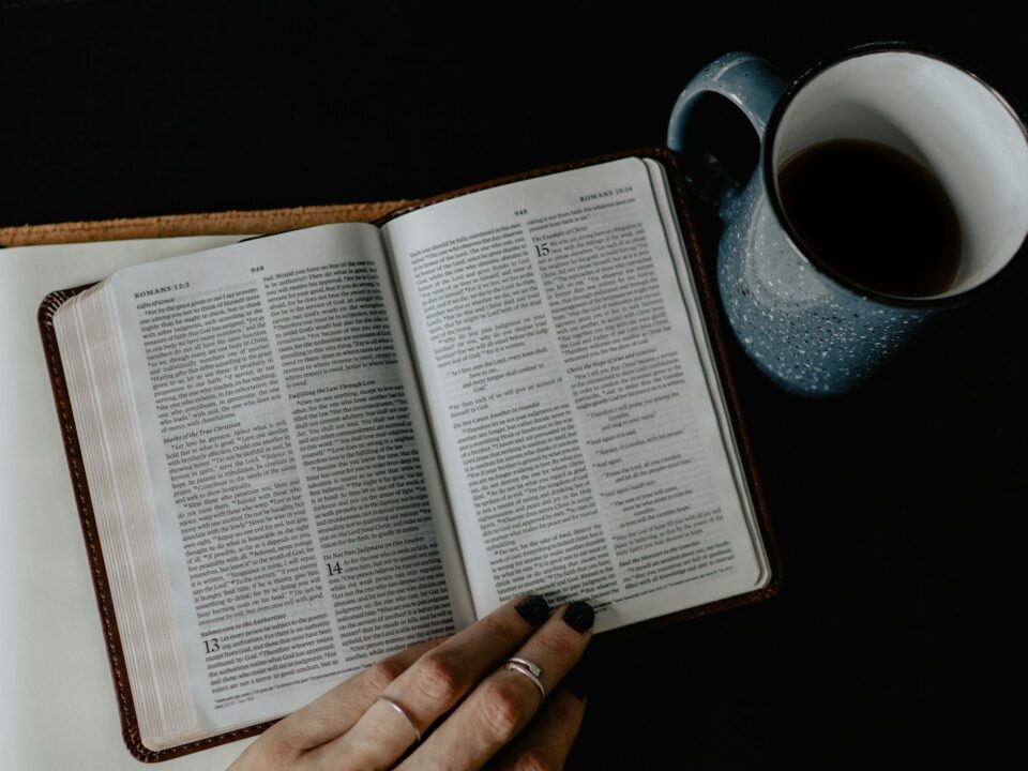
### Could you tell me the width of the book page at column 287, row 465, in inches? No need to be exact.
Just about 4 inches.

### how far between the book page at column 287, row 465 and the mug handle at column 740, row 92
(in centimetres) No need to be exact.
It comes to 20 centimetres.

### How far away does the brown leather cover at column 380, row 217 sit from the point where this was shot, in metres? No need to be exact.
0.44 metres from the camera.

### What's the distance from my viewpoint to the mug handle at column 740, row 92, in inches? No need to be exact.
Roughly 14 inches.

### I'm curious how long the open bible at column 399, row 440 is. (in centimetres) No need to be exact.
Estimated 24 centimetres.

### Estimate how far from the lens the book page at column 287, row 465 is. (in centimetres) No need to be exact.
It's roughly 42 centimetres from the lens.

